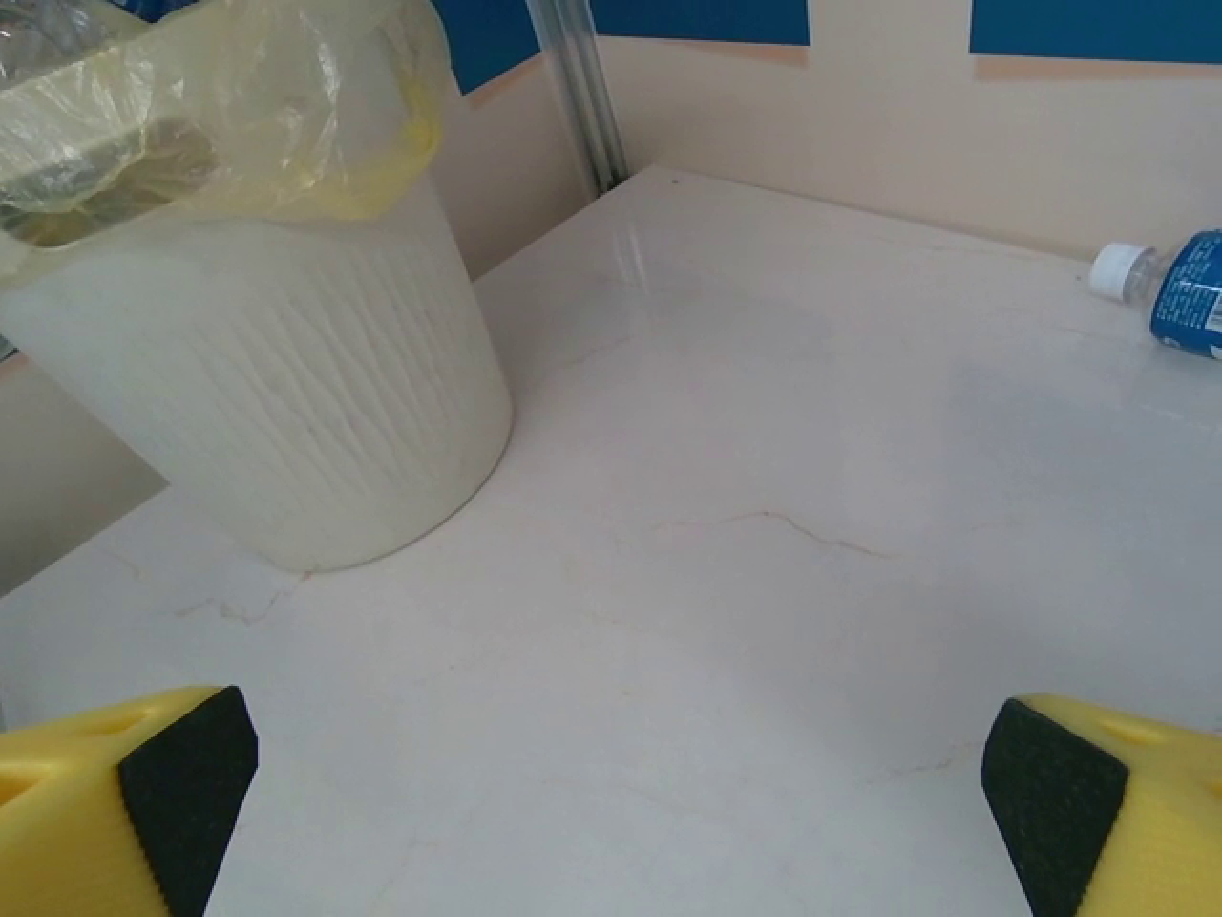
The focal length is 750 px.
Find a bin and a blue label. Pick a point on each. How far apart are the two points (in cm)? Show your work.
Bin: pixel (298, 371), depth ≈ 37.3 cm
Blue label: pixel (1186, 319), depth ≈ 39.6 cm
Gap across the image ≈ 46.4 cm
Depth gap = 39.6 − 37.3 = 2.3 cm
Distance = √(gap across the image² + depth gap²) = √(46.4² + 2.3²) = 46.5 cm
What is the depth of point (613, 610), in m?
0.405
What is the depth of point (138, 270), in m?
0.314
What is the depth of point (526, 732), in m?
0.367
